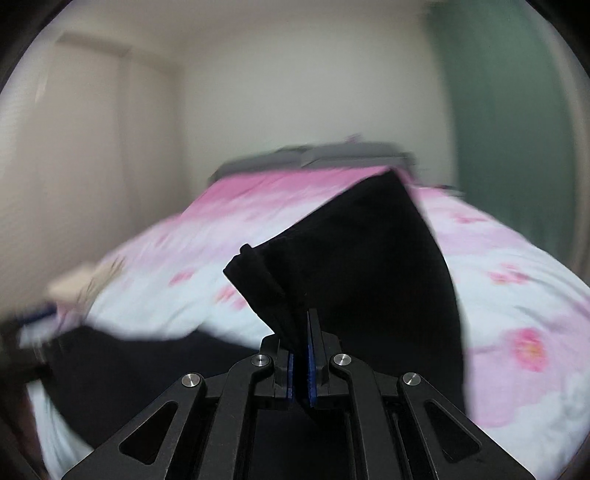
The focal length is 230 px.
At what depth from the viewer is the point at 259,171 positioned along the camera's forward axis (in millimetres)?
1940

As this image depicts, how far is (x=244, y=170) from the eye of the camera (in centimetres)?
197.1

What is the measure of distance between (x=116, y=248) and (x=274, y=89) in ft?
6.834

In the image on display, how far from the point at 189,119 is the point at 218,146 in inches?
21.54

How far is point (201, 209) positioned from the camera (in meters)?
1.389

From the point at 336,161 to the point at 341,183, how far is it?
0.584m

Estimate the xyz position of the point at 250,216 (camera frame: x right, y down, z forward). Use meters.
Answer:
(-0.196, -0.153, 0.915)

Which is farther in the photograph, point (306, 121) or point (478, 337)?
point (306, 121)

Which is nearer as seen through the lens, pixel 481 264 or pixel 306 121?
pixel 481 264

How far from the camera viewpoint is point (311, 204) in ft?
3.263

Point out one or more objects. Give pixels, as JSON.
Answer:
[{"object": "pants", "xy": [369, 259]}]

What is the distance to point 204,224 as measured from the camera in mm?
1008

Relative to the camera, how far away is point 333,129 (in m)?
2.001

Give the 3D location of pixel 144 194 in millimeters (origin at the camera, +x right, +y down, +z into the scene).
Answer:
(-1343, -518, 1609)

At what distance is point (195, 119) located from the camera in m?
2.056

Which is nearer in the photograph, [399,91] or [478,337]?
[478,337]

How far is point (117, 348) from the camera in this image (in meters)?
0.290

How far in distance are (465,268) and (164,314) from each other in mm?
653
